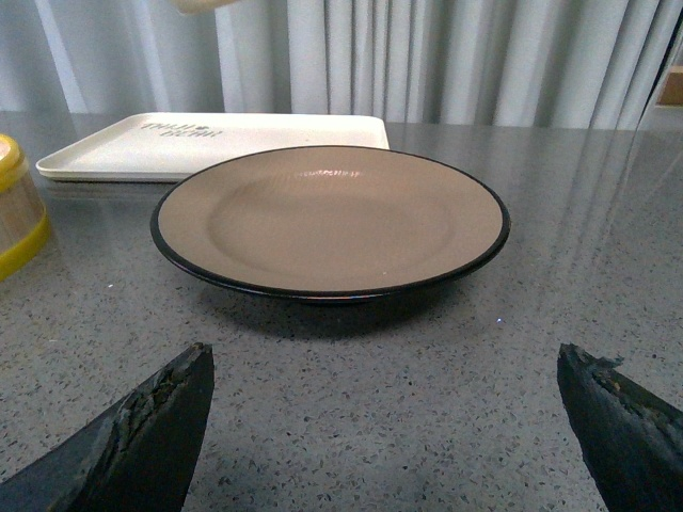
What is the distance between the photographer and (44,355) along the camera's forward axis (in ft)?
0.743

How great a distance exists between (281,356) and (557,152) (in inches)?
19.70

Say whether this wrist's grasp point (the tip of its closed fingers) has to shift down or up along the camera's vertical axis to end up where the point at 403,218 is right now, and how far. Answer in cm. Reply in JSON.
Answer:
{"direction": "up", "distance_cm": 5.5}

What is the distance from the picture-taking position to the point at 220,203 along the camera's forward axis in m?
0.301

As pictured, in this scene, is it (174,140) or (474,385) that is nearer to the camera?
(474,385)

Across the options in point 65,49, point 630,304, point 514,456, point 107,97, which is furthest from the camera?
point 107,97

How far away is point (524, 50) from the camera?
626 millimetres

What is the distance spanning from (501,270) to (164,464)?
0.269 metres

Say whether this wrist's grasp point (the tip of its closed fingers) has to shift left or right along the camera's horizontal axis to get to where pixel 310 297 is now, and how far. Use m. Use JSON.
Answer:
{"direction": "left", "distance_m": 0.022}

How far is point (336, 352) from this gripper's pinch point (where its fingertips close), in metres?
0.132

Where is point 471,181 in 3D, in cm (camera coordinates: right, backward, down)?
(9.5, -31.2, -5.8)

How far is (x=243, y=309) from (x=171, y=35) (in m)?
0.586

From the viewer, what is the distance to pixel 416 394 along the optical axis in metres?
0.205

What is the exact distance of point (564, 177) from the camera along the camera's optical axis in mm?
475

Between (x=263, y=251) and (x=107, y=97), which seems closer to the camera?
(x=263, y=251)

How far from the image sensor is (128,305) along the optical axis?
26.4cm

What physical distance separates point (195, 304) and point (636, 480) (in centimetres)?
23.8

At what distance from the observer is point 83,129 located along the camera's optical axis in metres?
0.647

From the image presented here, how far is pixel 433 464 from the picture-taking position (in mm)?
173

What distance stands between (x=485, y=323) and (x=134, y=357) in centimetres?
19.7

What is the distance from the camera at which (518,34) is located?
620mm

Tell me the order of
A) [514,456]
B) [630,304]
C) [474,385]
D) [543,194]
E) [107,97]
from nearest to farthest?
[514,456], [474,385], [630,304], [543,194], [107,97]

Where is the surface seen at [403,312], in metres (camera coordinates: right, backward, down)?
(0.038, -0.259, 0.031)

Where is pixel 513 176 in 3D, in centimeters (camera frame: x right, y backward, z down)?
(19.4, -47.8, -9.6)

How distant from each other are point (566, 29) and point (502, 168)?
0.298m

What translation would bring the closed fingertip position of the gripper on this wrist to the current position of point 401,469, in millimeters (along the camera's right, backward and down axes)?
(16, -71, 62)

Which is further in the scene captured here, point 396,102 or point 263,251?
point 396,102
